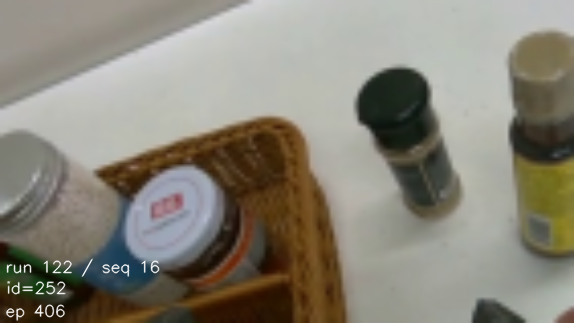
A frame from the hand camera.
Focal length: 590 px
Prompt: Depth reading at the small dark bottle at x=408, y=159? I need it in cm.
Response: About 32.9 centimeters.

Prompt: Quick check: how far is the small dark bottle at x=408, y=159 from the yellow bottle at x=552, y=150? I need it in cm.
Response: About 9.0 centimeters.

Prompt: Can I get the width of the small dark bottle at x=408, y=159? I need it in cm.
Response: About 3.5 centimeters.

